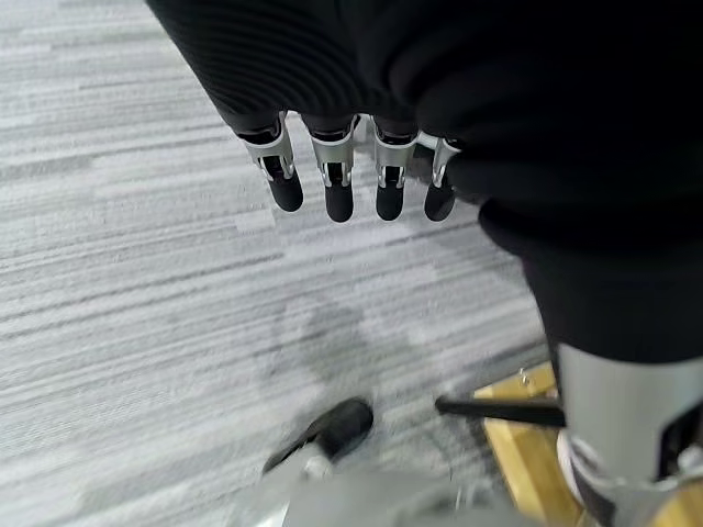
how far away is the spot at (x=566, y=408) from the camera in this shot 9.2 cm
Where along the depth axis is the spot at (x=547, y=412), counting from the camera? 34.0 cm
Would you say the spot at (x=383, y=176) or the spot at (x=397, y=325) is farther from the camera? the spot at (x=397, y=325)
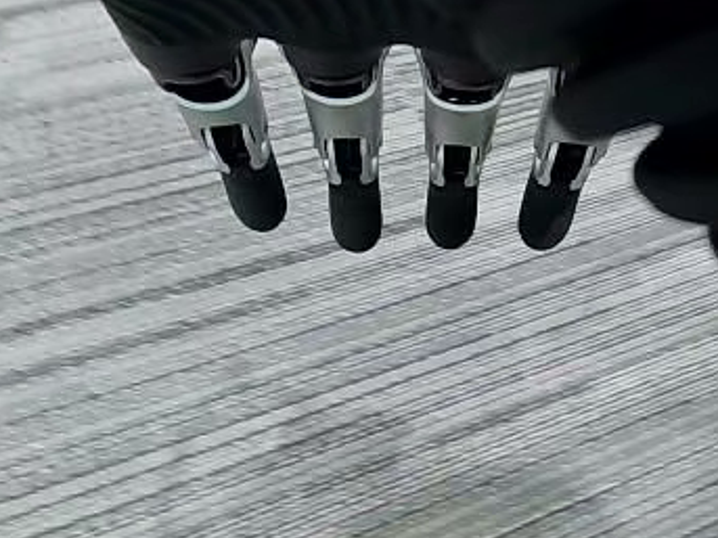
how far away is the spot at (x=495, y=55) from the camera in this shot 7.8 cm
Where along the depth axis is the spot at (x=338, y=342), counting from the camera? 46.1 cm
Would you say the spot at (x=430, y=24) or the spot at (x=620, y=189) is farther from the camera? the spot at (x=620, y=189)
